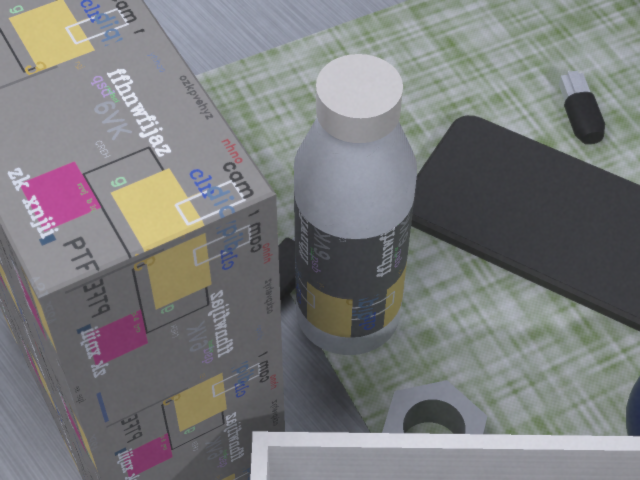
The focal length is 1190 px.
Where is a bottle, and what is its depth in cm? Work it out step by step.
Pixel: (353, 208)
Edges: (294, 204), (413, 204)
Span in pixels = 413 - 294 = 119 px
Actual span ~ 4.5 cm
Depth = focal length * actual span / span in pixels = 1190 * 4.5 / 119 = 45.0 cm
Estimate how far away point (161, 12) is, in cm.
63.9
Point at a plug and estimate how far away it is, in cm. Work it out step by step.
Pixel: (582, 108)
Edges: (567, 113), (596, 102)
Span in pixels = sqrt((596 - 567)**2 + (113 - 102)**2) = 31 px
Actual span ~ 1.5 cm
Depth = focal length * actual span / span in pixels = 1190 * 1.5 / 31 = 57.6 cm
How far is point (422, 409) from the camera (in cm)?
48.6
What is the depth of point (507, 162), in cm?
56.8
